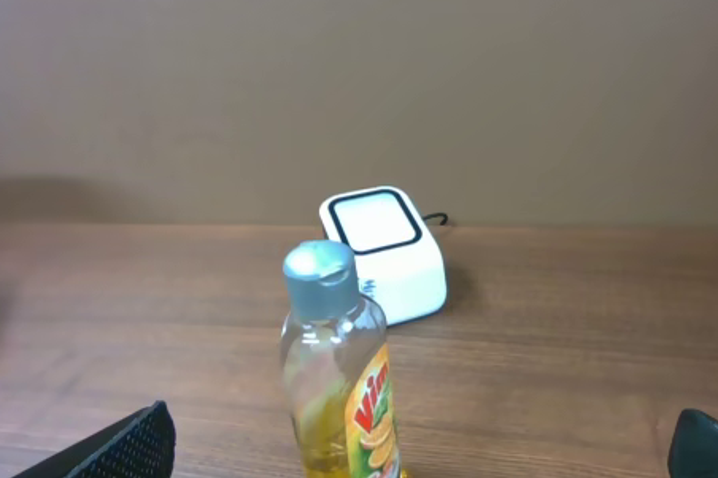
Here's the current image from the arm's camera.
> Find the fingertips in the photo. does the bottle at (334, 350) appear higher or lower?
higher
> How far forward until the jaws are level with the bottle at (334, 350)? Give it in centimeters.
around 11.5 cm
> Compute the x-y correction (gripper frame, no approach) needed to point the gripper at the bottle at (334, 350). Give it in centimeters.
left: 3.9 cm; down: 6.5 cm
